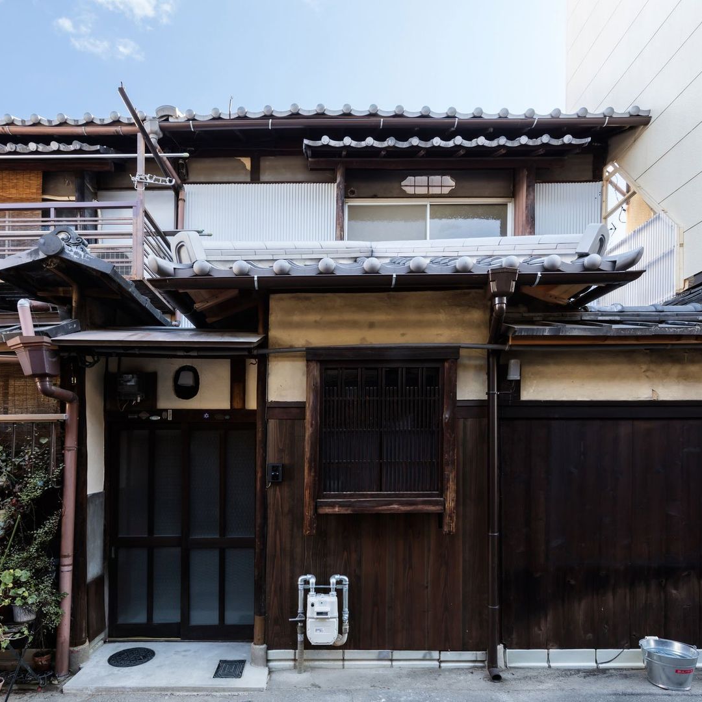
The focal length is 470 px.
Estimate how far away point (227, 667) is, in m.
5.344
